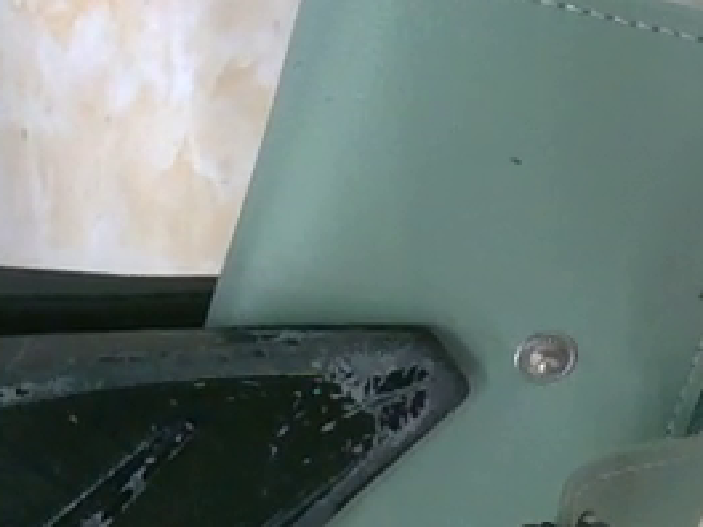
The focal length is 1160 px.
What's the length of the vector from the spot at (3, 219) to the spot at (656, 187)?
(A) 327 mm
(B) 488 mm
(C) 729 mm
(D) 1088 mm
(A)
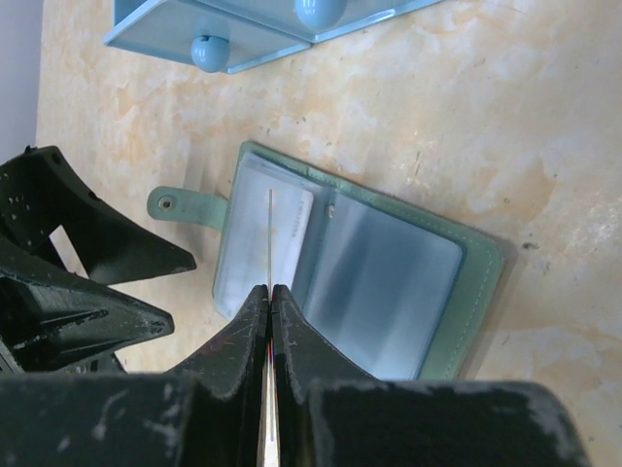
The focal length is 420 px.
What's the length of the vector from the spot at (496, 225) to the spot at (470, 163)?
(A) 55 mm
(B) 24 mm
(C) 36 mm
(B)
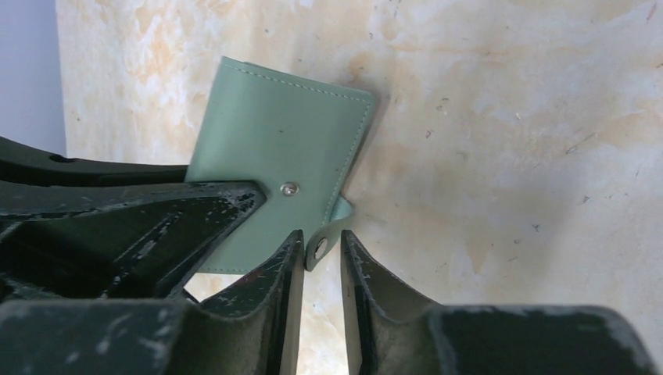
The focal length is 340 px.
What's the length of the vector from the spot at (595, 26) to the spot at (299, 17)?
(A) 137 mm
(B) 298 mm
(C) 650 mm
(A)
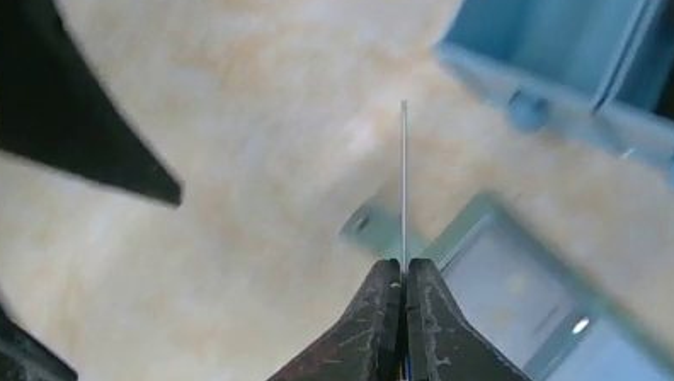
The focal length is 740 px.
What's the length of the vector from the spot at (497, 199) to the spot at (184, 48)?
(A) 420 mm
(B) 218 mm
(B)
